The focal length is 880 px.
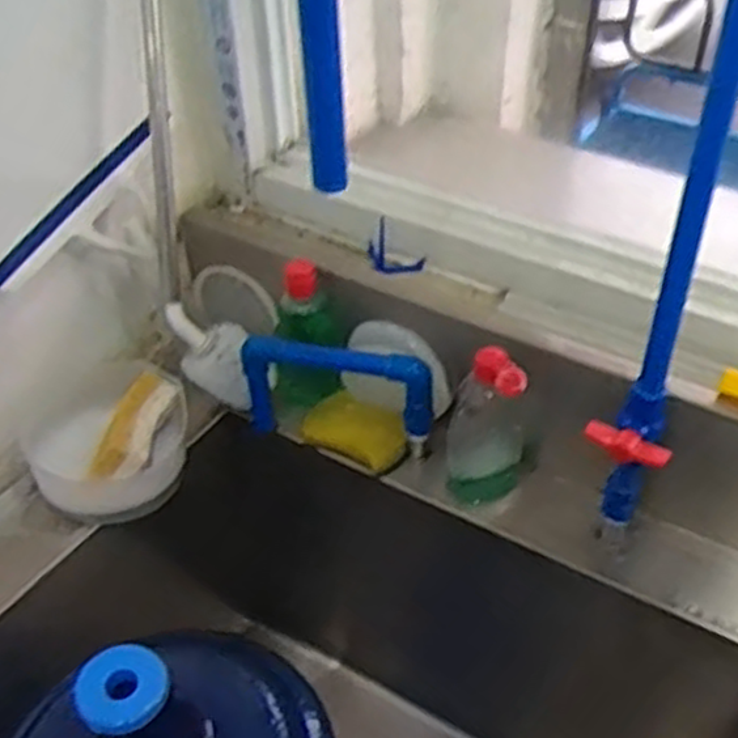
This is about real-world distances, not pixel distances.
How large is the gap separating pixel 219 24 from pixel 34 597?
0.540 meters

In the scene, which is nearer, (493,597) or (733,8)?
(733,8)

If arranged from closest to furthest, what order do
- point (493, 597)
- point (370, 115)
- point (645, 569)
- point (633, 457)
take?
point (633, 457) → point (645, 569) → point (370, 115) → point (493, 597)

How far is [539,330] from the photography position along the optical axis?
32.10 inches

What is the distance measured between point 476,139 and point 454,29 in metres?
0.141

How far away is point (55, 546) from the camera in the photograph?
758mm

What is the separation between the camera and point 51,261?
789 millimetres

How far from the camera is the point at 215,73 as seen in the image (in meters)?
0.876

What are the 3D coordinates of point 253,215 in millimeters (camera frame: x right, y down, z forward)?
(-122, -163, 964)

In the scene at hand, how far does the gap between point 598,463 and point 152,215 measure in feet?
1.560

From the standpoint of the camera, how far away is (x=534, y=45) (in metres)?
1.119

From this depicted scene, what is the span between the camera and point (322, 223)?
3.009ft

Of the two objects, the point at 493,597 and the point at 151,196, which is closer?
the point at 151,196

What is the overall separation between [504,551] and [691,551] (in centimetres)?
53.5

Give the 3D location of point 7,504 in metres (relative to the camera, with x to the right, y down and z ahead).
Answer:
(-0.320, 0.121, 0.798)

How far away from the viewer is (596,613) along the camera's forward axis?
4.466ft

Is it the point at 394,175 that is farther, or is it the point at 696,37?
the point at 696,37

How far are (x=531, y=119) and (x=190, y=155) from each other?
49.0 cm

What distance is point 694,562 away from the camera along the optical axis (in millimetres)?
796

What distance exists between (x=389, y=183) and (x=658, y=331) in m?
0.407

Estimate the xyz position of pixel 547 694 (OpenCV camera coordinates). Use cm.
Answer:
(28.5, 51.8, 137.0)

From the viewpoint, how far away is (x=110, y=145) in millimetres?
830

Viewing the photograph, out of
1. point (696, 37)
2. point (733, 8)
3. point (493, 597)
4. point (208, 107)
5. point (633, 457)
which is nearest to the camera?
point (733, 8)
